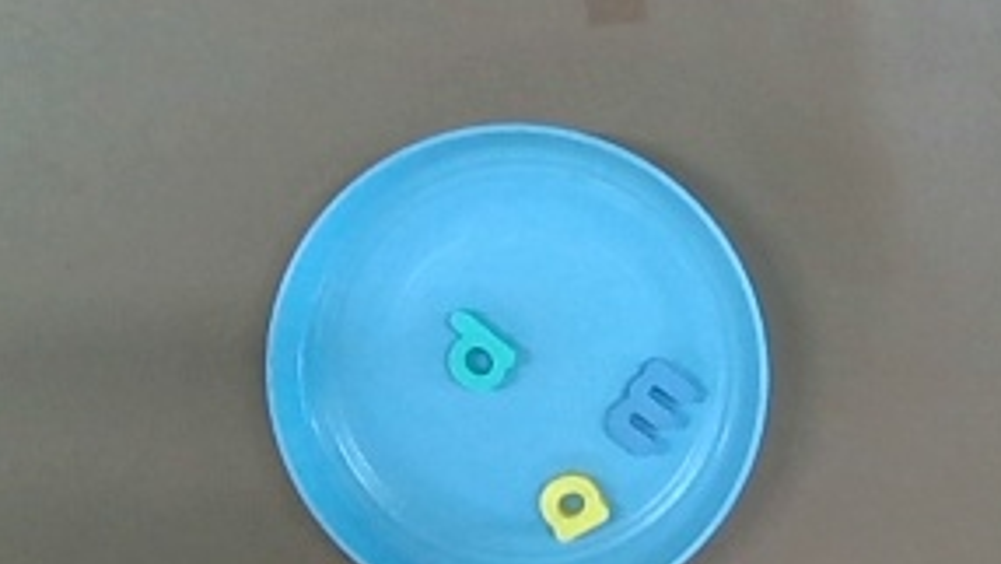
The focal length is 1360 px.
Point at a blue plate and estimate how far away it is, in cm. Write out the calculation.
Pixel: (383, 457)
Endpoints: (267, 374), (771, 374)
Span in pixels = 771 − 267 = 504 px
True span ≈ 19.8 cm
Depth = focal length × true span ÷ span in pixels = 1360 × 19.8 ÷ 504 = 53.4 cm
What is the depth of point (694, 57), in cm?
54.0
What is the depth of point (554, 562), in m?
0.55
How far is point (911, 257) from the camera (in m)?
0.55
